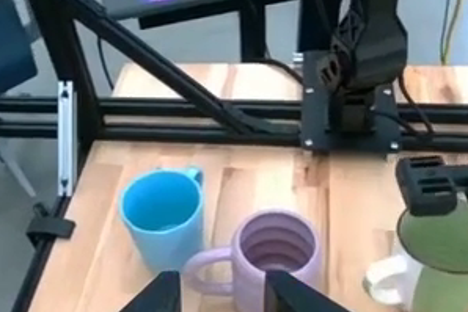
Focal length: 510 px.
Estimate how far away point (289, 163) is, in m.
0.677
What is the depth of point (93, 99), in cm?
70.4
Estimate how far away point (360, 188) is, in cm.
63.7
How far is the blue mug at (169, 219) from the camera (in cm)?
57.0
